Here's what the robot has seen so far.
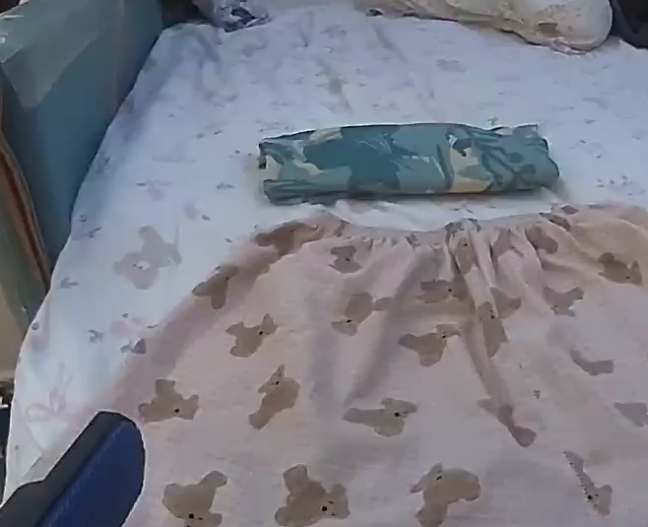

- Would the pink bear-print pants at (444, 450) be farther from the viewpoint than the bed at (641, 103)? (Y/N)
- N
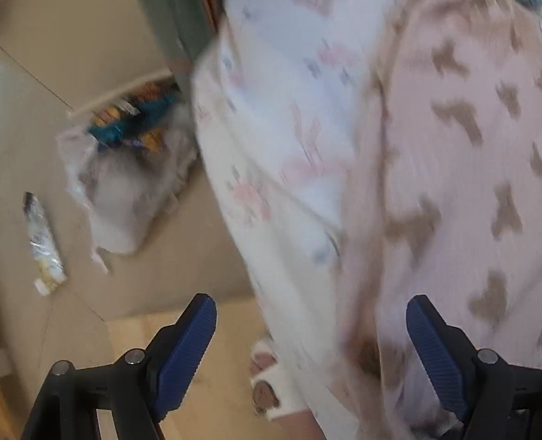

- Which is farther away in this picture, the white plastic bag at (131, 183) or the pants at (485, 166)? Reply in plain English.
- That would be the white plastic bag.
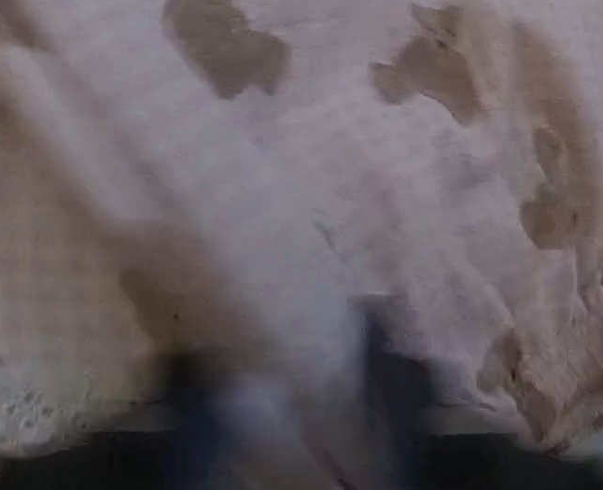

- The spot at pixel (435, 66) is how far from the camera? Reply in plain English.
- That's 16.3 centimetres.
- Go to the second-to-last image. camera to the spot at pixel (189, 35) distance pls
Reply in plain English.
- Roughly 22.2 centimetres from the viewpoint.
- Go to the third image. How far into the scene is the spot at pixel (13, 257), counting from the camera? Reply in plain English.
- 12.2 centimetres.
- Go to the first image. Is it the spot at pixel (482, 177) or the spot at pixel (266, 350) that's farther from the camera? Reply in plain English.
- The spot at pixel (482, 177) sits farther back.
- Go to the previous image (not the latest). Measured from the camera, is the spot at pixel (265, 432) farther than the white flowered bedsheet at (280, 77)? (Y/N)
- Y
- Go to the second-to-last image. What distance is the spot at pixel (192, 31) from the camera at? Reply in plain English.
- Somewhere near 21.7 centimetres.
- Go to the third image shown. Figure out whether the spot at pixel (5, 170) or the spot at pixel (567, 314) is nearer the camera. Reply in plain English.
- The spot at pixel (5, 170) is in front.
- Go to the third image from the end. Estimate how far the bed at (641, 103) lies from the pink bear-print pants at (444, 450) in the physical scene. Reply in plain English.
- I'd say 74.2 centimetres.
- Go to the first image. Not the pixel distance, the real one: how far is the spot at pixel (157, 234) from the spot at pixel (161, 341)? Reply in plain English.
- Around 14.4 centimetres, point to point.
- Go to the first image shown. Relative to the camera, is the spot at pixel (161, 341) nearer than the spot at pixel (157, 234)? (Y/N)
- Y
